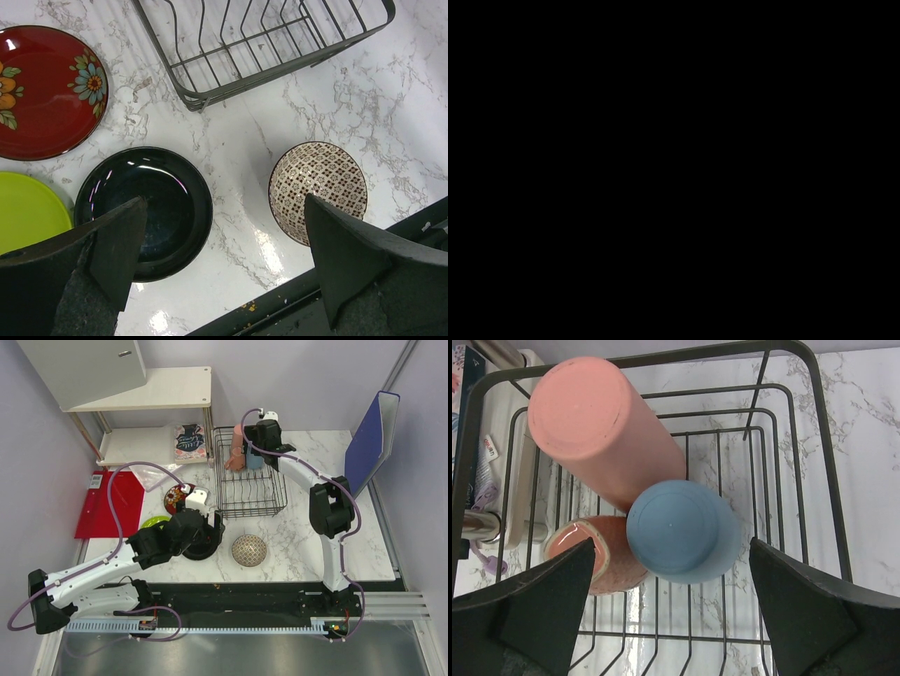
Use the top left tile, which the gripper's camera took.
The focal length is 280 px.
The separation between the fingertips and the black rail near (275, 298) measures 245 millimetres.
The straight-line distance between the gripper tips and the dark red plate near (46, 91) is 292 millimetres.
